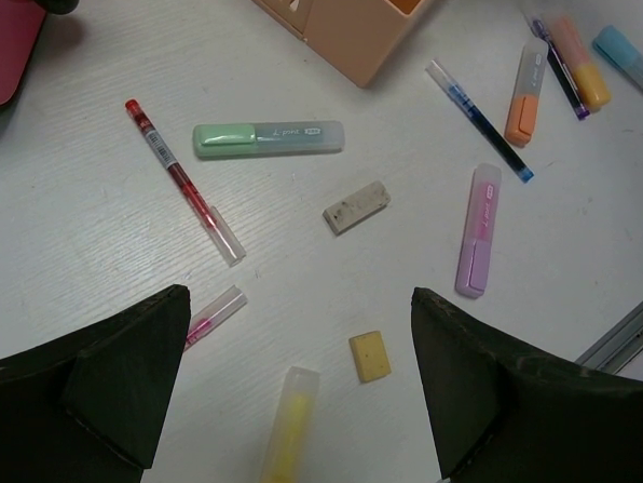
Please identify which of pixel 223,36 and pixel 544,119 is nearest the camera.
pixel 223,36
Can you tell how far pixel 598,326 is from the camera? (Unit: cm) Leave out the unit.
38.4
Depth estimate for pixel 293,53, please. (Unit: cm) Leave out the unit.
36.2
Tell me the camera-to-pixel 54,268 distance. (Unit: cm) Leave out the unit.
27.6
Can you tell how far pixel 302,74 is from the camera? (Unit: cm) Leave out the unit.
36.0
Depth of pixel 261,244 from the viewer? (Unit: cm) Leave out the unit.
31.8
